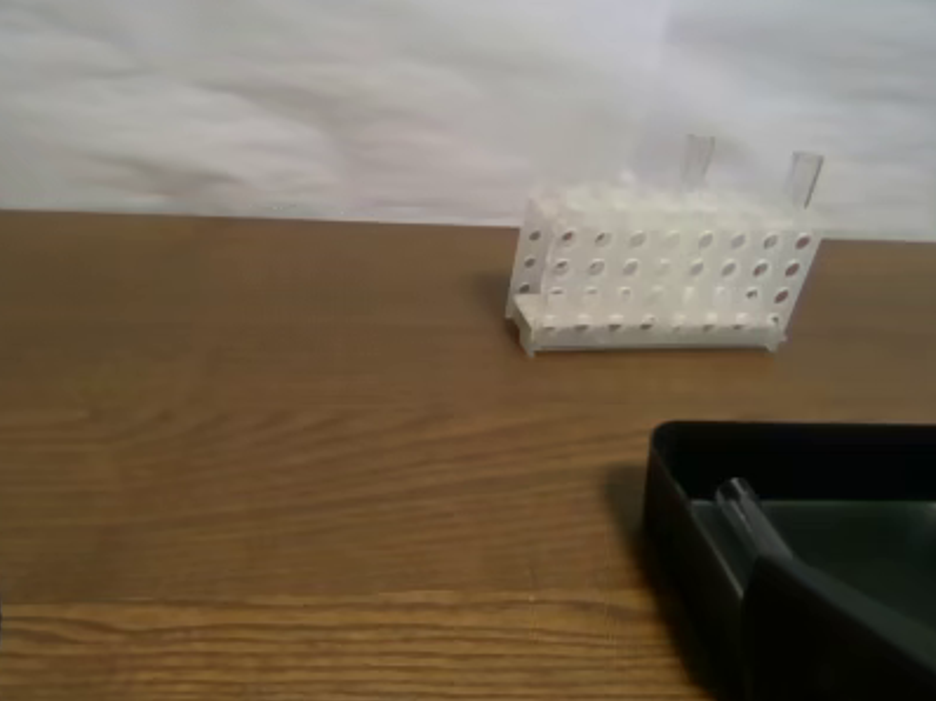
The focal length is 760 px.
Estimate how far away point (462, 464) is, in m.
0.384
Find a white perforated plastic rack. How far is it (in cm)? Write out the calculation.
Location: (652, 266)
Edge pixels: (519, 248), (820, 242)
Span in pixels = sqrt((820 - 519)^2 + (248 - 242)^2) = 301 px
Actual span ≈ 18.4 cm
Depth = focal length * actual span / span in pixels = 760 * 18.4 / 301 = 46.5 cm
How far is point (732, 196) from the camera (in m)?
0.489
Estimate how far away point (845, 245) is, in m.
0.673
